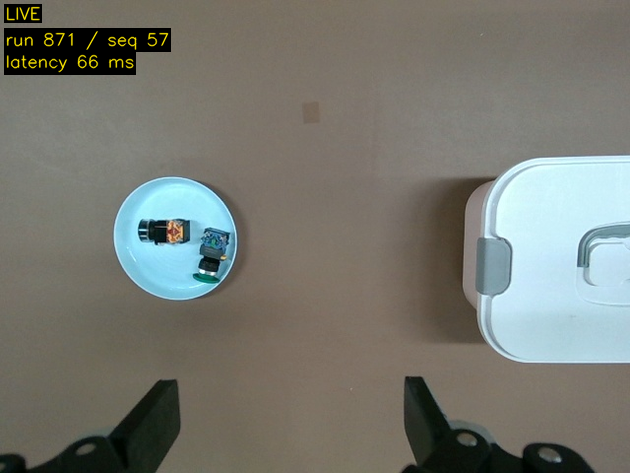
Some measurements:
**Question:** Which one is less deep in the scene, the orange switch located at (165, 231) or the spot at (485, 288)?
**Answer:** the spot at (485, 288)

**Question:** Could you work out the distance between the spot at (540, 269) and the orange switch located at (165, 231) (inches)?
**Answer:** 19 in

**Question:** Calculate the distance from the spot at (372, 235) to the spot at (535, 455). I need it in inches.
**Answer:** 19 in

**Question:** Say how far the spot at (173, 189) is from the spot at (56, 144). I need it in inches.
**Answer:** 7 in

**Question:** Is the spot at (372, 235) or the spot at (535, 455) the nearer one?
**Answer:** the spot at (535, 455)

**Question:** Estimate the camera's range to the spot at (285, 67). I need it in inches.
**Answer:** 22 in

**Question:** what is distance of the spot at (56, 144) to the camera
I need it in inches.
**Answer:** 22 in

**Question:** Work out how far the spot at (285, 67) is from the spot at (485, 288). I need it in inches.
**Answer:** 16 in

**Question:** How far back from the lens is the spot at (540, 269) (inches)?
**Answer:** 17 in

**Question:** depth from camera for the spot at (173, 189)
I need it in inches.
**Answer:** 23 in

